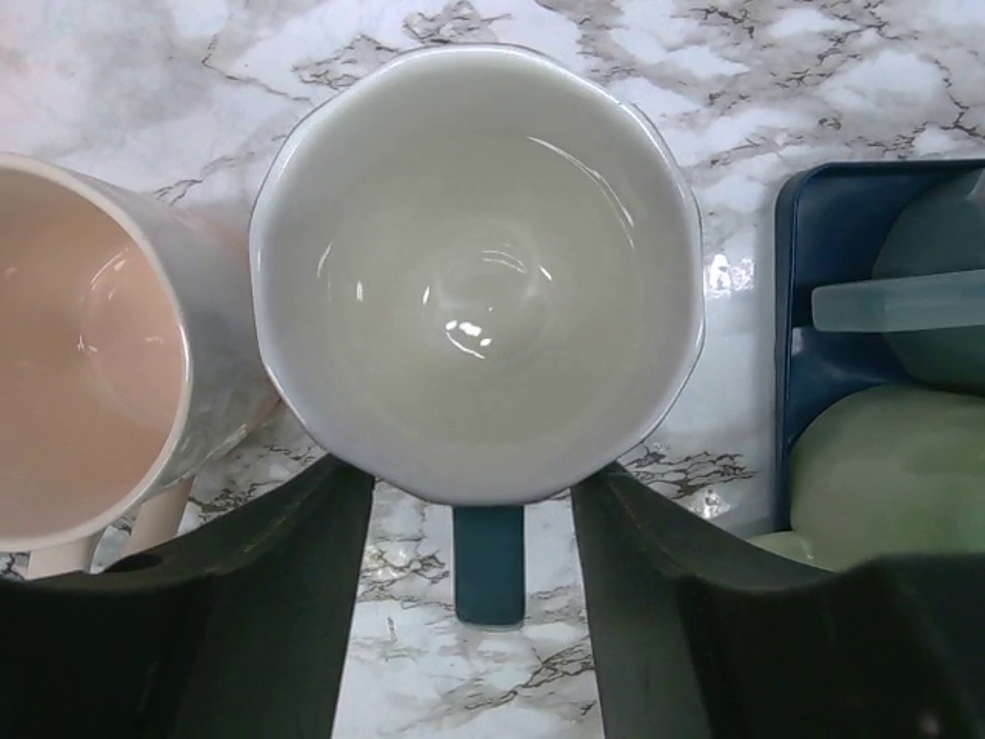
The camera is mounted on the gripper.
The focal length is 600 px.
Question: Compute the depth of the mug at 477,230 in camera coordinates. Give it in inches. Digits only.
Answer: 5.0

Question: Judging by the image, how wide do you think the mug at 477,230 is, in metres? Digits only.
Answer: 0.082

